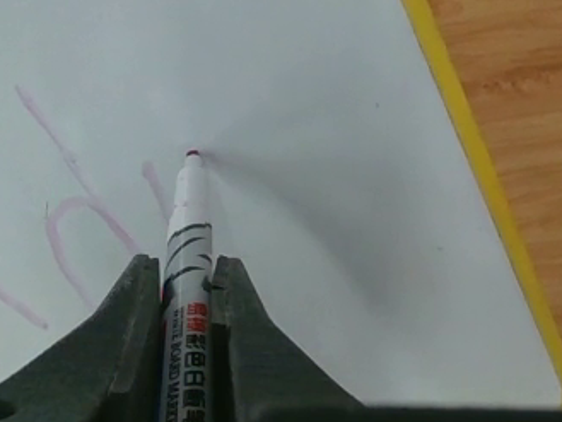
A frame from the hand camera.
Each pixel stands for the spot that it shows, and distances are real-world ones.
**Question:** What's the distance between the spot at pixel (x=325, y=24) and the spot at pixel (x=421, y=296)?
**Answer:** 77 mm

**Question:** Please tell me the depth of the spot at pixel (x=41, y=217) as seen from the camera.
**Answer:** 171 mm

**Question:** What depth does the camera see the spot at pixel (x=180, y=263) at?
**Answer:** 127 mm

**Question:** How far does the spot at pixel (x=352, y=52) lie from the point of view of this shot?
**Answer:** 155 mm

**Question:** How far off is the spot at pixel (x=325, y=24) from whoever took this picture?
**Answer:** 151 mm

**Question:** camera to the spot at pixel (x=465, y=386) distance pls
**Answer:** 211 mm

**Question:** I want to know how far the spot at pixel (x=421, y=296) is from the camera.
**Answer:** 192 mm

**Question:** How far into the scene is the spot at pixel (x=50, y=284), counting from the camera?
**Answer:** 182 mm

